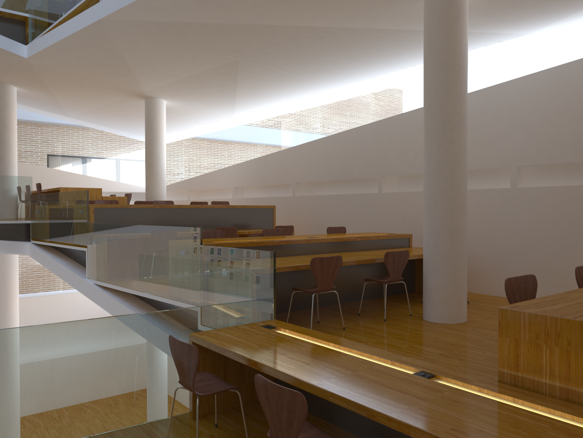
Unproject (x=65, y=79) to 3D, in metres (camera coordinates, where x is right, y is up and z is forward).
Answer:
(-4.40, 2.71, 9.84)

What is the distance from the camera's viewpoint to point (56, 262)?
7.76 metres

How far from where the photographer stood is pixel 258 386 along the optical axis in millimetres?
2421

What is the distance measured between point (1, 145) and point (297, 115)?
6435 millimetres

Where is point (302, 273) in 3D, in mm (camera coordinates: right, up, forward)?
(117, -605, 5614)

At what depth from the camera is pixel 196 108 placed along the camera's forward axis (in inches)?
433

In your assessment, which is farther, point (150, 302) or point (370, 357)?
point (150, 302)

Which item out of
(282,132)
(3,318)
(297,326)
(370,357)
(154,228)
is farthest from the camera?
(3,318)

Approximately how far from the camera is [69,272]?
290 inches

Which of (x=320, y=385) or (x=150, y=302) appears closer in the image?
(x=320, y=385)

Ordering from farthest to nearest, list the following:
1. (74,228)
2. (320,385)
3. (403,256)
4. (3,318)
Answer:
(3,318), (74,228), (403,256), (320,385)

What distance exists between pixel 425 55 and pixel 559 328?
3453 millimetres

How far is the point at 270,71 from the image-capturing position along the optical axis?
26.6 feet

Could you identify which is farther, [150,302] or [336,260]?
[150,302]

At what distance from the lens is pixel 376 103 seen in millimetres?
8215

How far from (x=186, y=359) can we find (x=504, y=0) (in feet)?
15.4

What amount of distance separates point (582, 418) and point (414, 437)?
730mm

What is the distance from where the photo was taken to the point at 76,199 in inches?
285

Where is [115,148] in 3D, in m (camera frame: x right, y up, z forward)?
(-5.02, 2.01, 14.43)

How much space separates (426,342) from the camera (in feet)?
13.9

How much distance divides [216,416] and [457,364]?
174 cm

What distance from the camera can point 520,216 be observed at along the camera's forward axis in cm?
623

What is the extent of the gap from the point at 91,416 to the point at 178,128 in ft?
35.2
